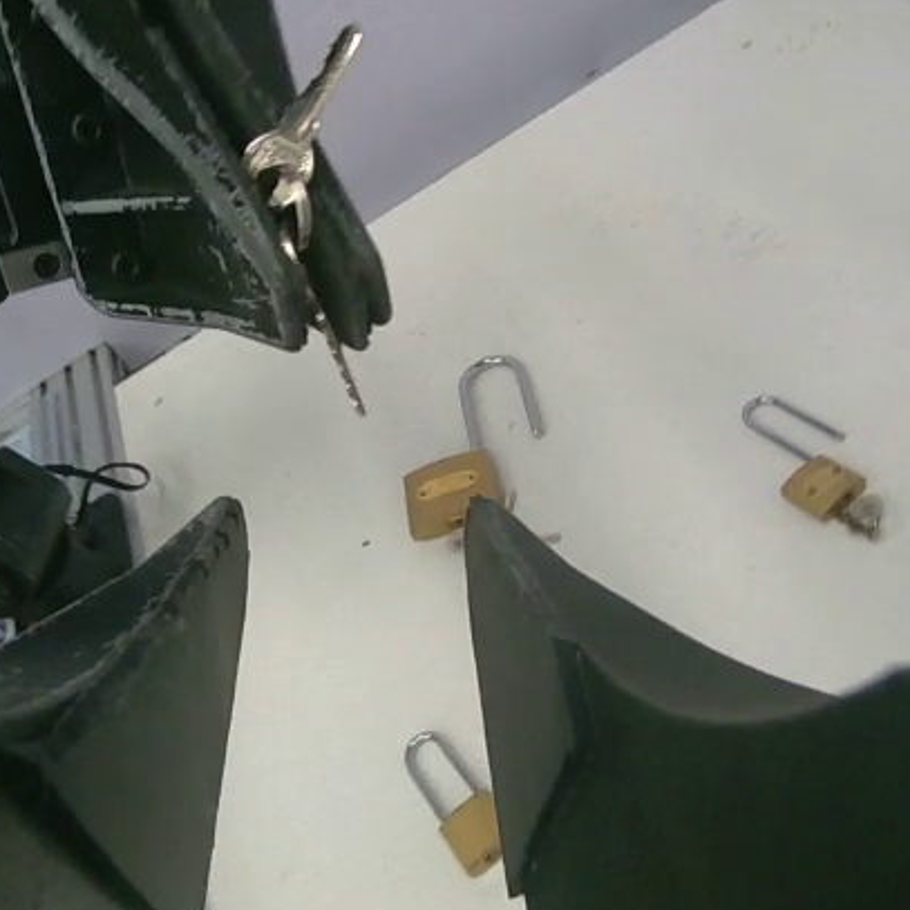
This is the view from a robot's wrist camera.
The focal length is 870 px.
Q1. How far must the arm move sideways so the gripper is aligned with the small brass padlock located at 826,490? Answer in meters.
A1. right by 0.228m

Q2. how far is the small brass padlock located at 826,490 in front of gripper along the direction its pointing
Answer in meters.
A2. 0.161m

